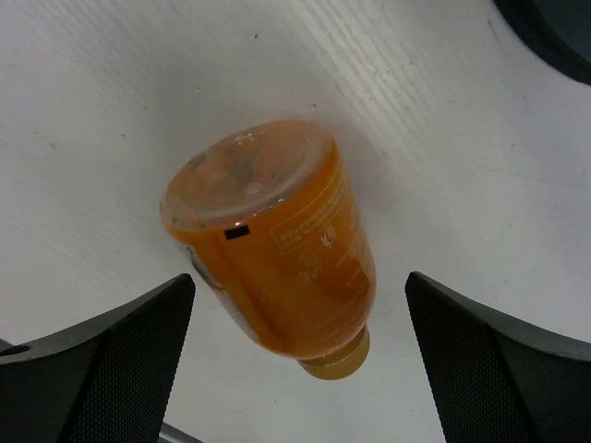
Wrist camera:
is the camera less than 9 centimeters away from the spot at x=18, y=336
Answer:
no
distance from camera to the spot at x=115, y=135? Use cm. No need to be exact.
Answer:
I'd say 15 centimeters.
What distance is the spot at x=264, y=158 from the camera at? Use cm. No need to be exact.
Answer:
Estimated at 13 centimeters.
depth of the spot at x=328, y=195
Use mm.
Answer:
I'd say 110 millimeters.
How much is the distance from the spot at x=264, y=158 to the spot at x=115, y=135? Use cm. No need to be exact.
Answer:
My estimate is 7 centimeters.
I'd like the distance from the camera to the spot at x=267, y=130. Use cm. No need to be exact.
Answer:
About 14 centimeters from the camera.
